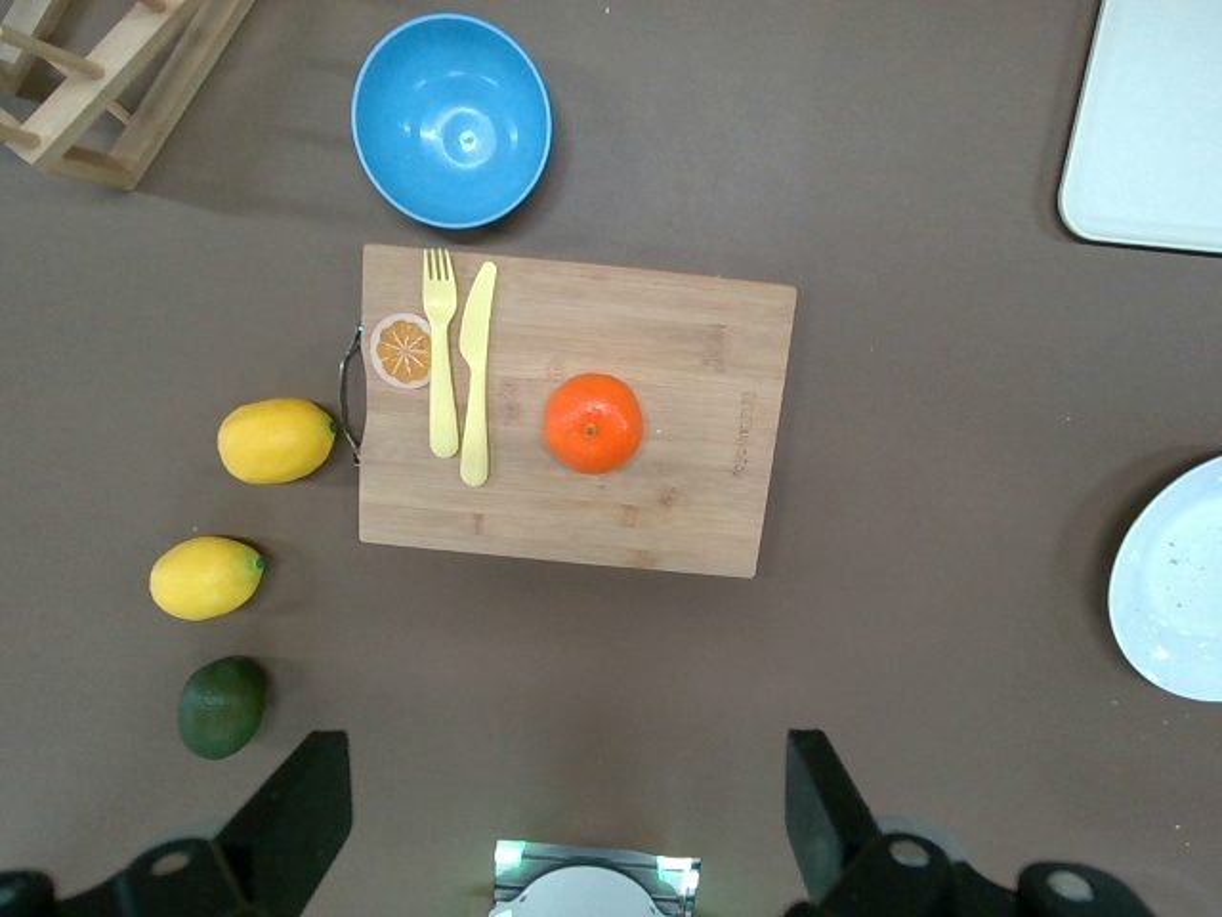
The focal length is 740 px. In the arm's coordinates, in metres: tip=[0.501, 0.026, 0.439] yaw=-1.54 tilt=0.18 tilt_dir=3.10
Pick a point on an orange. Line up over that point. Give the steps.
Orange: at (592, 419)
Going straight down, the gripper lands at: (608, 410)
Error right in the image ≈ -0.011 m
Error up in the image ≈ -0.005 m
Image right, in the arm's axes = (cos(yaw), sin(yaw)) = (cos(-1.54), sin(-1.54)) = (0.031, -1.000)
Image up, in the arm's axes = (-sin(yaw), cos(yaw)) = (1.000, 0.031)
Move = error right · image right + error up · image up = -0.011 · (0.031, -1.000) + (-0.005) · (1.000, 0.031) = (-0.005, 0.011) m
Goal = tip + move = (0.501, 0.026) + (-0.005, 0.011) = (0.496, 0.037) m
Distance to move = √((-0.005)² + 0.011²) = 0.012 m
Already lined up (within 0.02 m)? 0.012 < 0.02, so yes
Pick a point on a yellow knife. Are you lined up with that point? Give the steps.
Yellow knife: at (478, 316)
Going straight down, the gripper lands at: (608, 410)
Error right in the image ≈ -0.099 m
Error up in the image ≈ 0.066 m
Image right, in the arm's axes = (cos(yaw), sin(yaw)) = (cos(-1.54), sin(-1.54)) = (0.031, -1.000)
Image up, in the arm's axes = (-sin(yaw), cos(yaw)) = (1.000, 0.031)
Move = error right · image right + error up · image up = -0.099 · (0.031, -1.000) + 0.066 · (1.000, 0.031) = (0.063, 0.101) m
Goal = tip + move = (0.501, 0.026) + (0.063, 0.101) = (0.564, 0.127) m
Distance to move = √(0.063² + 0.101²) = 0.119 m
Lined up (within 0.02 m)? 0.119 ≥ 0.02, so no
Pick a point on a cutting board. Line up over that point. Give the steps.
Cutting board: at (697, 344)
Going straight down, the gripper lands at: (608, 410)
Error right in the image ≈ 0.068 m
Error up in the image ≈ 0.040 m
Image right, in the arm's axes = (cos(yaw), sin(yaw)) = (cos(-1.54), sin(-1.54)) = (0.031, -1.000)
Image up, in the arm's axes = (-sin(yaw), cos(yaw)) = (1.000, 0.031)
Move = error right · image right + error up · image up = 0.068 · (0.031, -1.000) + 0.040 · (1.000, 0.031) = (0.042, -0.067) m
Goal = tip + move = (0.501, 0.026) + (0.042, -0.067) = (0.543, -0.041) m
Distance to move = √(0.042² + (-0.067)²) = 0.079 m
Already lined up (within 0.02 m)? 0.079 ≥ 0.02, so no
